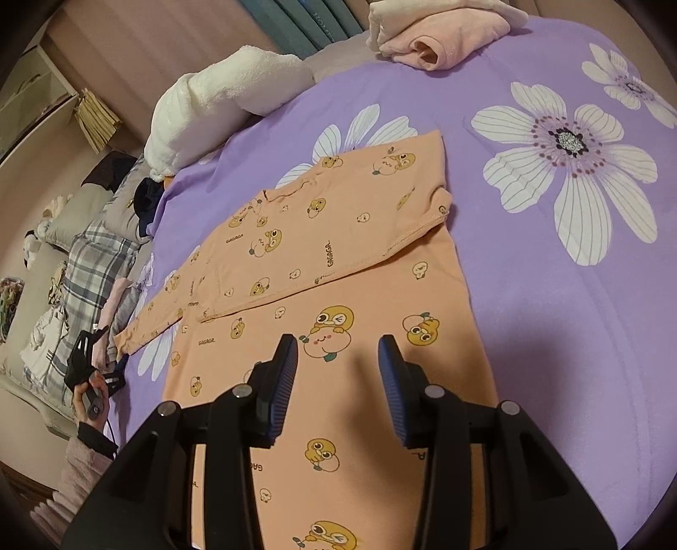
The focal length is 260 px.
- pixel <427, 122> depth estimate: 27 centimetres.
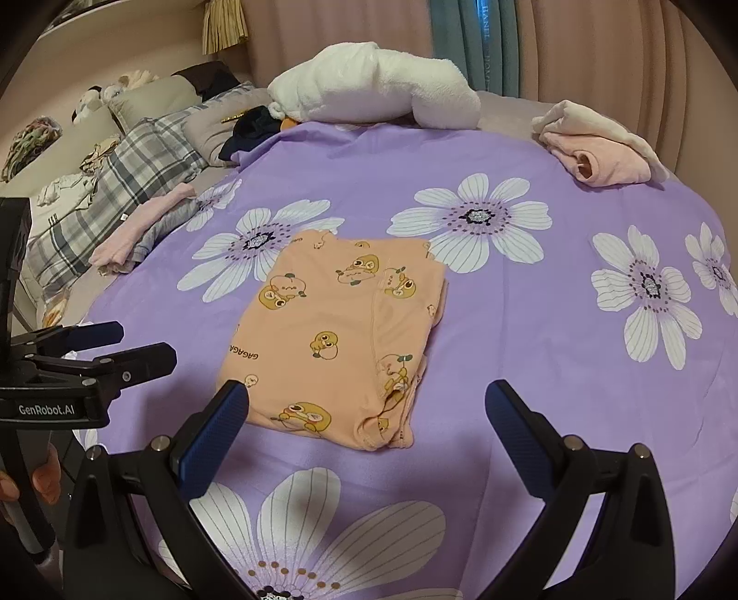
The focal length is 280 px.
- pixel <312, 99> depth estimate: 50 centimetres.
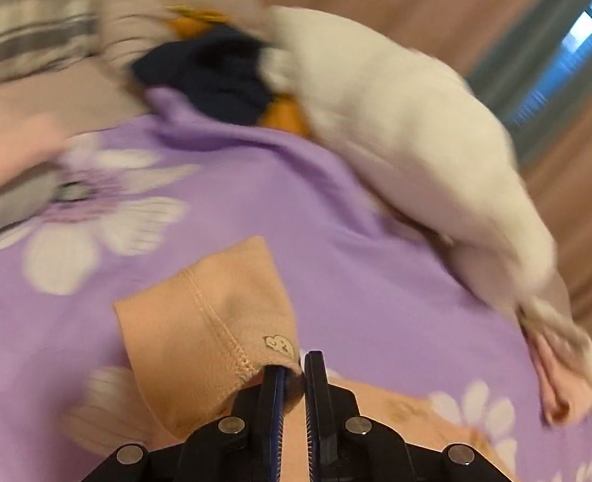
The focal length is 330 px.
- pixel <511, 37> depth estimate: 78 centimetres.
